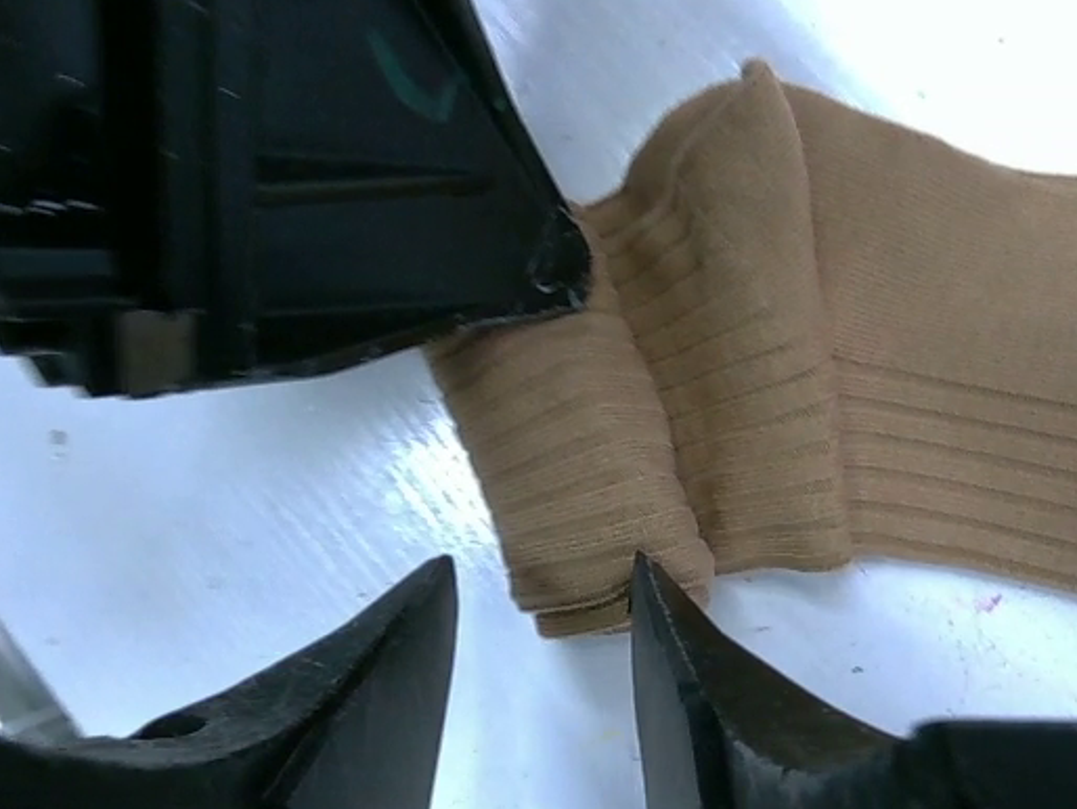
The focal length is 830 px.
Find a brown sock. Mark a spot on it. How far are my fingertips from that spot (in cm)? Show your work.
Where the fingertips would meet: at (540, 582), depth ~ 14.9 cm
Brown sock: at (862, 338), depth ~ 16.2 cm
Forward = object depth - fingertip depth = 16.2 - 14.9 = 1.3 cm
Right of the fingertips ~ 6.3 cm
Down from the fingertips ~ -4.6 cm
Straight-line distance = sqrt(forward**2 + right**2 + down**2) = sqrt(1.3**2 + 6.3**2 + (-4.6)**2) = 7.9 cm
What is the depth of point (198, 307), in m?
0.09
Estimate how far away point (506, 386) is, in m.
0.16
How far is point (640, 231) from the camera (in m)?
0.17
